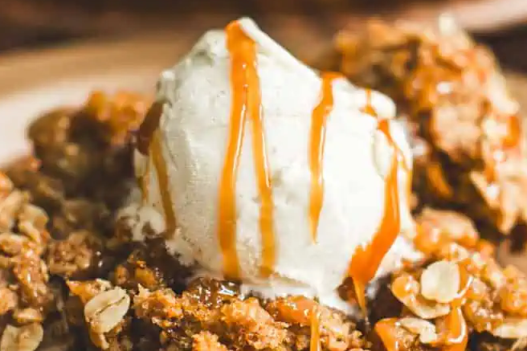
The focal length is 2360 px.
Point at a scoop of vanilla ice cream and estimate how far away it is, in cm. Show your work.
Position in the image: (287, 164)
Opposite edges: (160, 120), (411, 234)
Size in the image = √((411 - 160)² + (234 - 120)²) = 276 px
Real size ≈ 5.2 cm
Depth = focal length · real size / size in the image = 2360 · 5.2 / 276 = 44.5 cm
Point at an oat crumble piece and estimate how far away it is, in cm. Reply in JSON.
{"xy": [455, 124], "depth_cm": 47.9}
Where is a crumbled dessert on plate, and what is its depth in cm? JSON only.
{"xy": [238, 274], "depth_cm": 44.5}
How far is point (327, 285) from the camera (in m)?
0.448
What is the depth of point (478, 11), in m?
0.623
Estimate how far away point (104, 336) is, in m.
0.436
